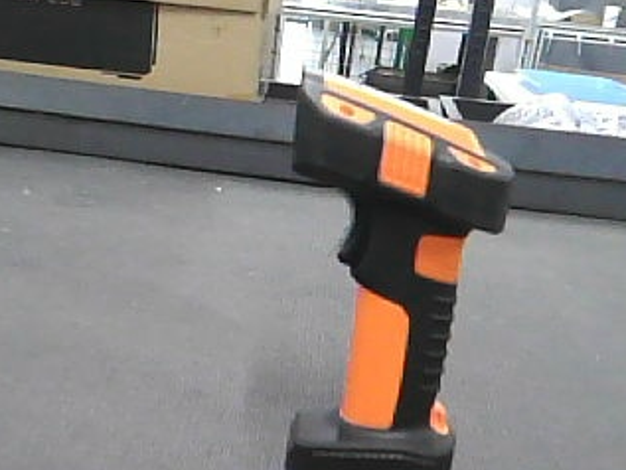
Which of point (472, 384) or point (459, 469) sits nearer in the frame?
point (459, 469)

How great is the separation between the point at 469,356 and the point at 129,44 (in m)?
0.56

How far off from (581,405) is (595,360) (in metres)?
0.07

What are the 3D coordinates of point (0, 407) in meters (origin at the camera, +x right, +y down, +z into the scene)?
(-0.158, 0.088, 0.479)

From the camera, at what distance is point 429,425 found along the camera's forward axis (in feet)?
1.41

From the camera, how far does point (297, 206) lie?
92.1 cm

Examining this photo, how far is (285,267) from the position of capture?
0.75 m

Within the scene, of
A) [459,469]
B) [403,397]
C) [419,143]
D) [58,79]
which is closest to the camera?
[419,143]

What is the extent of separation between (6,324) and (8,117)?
479mm

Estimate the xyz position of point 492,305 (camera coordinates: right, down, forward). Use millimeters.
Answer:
(129, 51, 714)

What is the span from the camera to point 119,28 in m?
1.00

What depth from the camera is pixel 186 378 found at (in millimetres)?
538

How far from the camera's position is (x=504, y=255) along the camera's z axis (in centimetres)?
83.6

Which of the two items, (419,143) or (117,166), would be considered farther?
(117,166)

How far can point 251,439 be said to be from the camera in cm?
47.9

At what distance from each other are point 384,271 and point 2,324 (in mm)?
285

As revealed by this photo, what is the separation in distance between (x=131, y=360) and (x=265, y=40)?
1.825 feet

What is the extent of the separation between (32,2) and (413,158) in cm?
72.8

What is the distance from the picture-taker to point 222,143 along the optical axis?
1.00 metres

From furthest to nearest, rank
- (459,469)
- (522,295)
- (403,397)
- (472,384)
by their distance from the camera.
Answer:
(522,295) → (472,384) → (459,469) → (403,397)

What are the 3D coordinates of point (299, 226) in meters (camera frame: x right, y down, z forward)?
(-0.012, -0.007, 0.863)

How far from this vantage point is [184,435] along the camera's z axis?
18.64 inches

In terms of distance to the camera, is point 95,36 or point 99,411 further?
point 95,36
